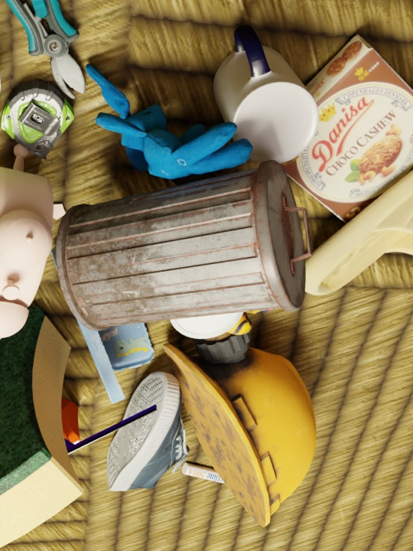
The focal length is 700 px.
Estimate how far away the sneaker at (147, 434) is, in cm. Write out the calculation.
Edges: (149, 373), (149, 488)
Real size across the line of sight ≈ 14.9 cm
Apparent size = 488 − 373 = 115 px
Depth = focal length × real size / apparent size = 700 × 14.9 / 115 = 90.7 cm
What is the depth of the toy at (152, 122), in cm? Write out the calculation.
Edges: (92, 78), (251, 144)
Real size across the line of sight ≈ 15.5 cm
Apparent size = √((251 − 92)² + (144 − 78)²) = 172 px
Depth = focal length × real size / apparent size = 700 × 15.5 / 172 = 63.1 cm
